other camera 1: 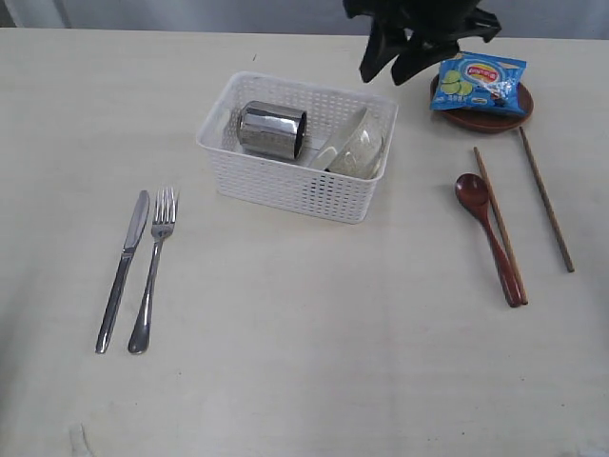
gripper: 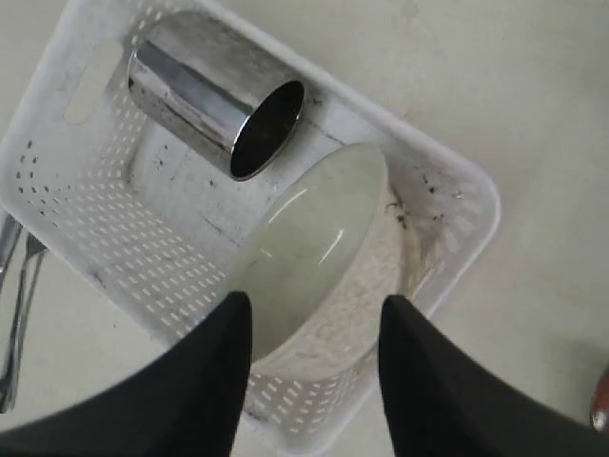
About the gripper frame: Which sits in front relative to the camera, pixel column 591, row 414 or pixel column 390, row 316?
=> Pixel column 390, row 316
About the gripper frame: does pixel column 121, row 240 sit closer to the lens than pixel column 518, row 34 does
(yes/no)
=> No
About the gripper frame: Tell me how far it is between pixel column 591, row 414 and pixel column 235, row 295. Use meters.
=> 0.226 m
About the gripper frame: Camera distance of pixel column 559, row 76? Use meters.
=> 0.235 m
